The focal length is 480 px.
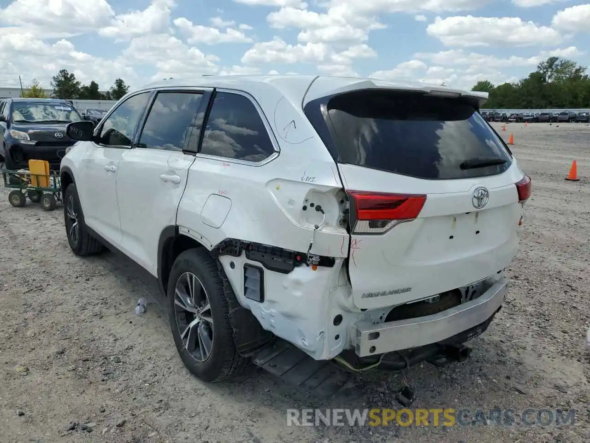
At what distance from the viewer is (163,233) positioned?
11.4ft

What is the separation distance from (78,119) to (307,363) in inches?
436

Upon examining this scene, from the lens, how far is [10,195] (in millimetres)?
8836

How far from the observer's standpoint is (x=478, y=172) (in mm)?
2836

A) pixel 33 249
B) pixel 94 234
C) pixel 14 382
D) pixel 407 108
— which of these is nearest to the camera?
pixel 407 108

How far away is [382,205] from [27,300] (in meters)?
3.83

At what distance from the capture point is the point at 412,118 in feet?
9.06

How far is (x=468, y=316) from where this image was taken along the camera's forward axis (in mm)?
2861

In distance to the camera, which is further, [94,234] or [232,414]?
[94,234]

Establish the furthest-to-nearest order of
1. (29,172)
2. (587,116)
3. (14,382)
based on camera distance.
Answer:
(587,116), (29,172), (14,382)

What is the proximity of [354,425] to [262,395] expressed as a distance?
2.15ft

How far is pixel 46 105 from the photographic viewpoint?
12.1 meters

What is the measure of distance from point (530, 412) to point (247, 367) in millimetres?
1841

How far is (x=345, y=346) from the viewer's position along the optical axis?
2576 mm

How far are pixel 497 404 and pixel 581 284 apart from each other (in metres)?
2.66

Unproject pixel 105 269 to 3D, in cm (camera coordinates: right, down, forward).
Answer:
(-215, 55, 548)

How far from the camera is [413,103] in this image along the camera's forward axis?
2811 mm

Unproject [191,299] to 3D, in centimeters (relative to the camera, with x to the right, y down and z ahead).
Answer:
(-71, 54, 333)

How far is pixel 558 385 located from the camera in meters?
3.38

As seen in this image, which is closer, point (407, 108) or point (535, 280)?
point (407, 108)

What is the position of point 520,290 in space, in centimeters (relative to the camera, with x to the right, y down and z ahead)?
(233, 71, 498)

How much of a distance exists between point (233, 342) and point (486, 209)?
171 centimetres
